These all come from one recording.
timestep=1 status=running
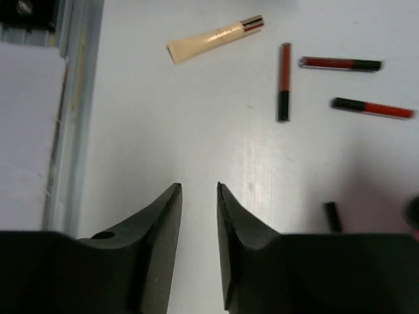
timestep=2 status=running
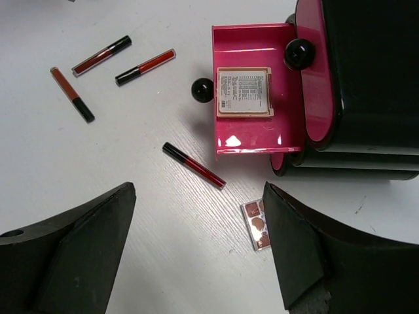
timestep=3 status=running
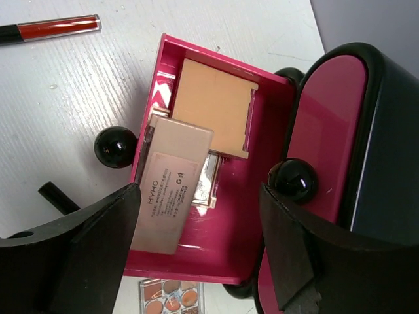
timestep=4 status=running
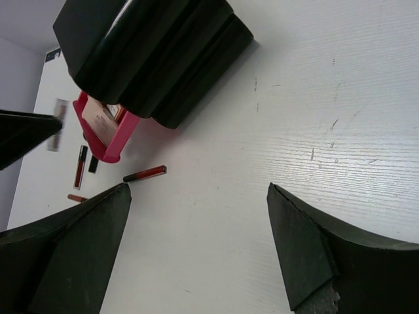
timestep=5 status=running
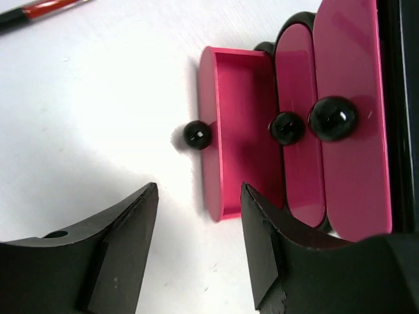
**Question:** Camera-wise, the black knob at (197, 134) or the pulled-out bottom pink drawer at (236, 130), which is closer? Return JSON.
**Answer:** {"estimate": "black knob"}

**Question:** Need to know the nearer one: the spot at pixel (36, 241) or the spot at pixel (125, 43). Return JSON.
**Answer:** {"estimate": "spot at pixel (36, 241)"}

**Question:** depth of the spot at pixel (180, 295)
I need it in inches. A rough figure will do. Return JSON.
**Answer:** {"estimate_in": 11}

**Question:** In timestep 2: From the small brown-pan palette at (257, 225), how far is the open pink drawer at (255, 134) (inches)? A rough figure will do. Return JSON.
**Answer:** {"estimate_in": 5}

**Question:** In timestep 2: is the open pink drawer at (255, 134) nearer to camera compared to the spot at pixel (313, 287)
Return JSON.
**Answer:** {"estimate": false}

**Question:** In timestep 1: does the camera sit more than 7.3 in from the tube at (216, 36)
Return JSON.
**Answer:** {"estimate": true}

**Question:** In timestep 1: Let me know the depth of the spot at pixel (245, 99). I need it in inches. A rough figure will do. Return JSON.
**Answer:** {"estimate_in": 13}

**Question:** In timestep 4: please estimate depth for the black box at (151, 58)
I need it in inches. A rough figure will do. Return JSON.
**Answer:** {"estimate_in": 12}

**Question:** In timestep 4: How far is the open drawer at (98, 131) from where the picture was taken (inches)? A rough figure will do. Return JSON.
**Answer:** {"estimate_in": 17}

